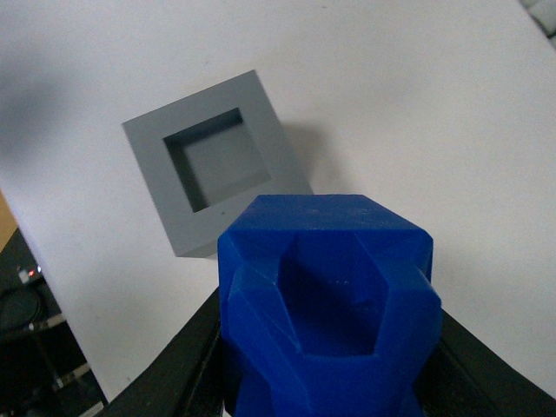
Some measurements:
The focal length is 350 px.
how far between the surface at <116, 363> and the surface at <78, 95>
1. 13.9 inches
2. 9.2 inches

2.

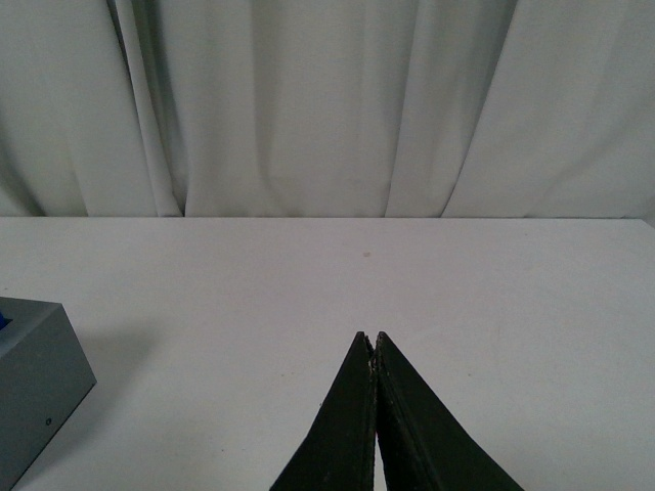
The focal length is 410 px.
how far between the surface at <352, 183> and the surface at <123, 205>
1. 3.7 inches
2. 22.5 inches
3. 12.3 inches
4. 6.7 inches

3.

